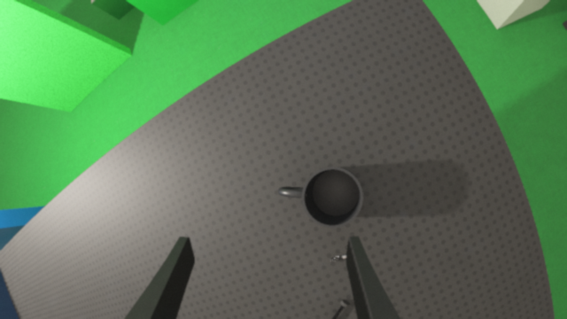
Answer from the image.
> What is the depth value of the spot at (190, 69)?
about 1.40 meters
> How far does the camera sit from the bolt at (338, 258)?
about 0.39 meters
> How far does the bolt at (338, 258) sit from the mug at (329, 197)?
about 0.09 meters
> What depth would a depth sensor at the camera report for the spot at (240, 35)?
about 1.34 meters
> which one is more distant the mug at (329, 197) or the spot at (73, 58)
the spot at (73, 58)
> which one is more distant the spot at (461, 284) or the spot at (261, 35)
the spot at (261, 35)
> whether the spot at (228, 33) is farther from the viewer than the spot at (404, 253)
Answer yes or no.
yes
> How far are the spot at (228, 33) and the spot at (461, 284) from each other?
about 1.41 meters
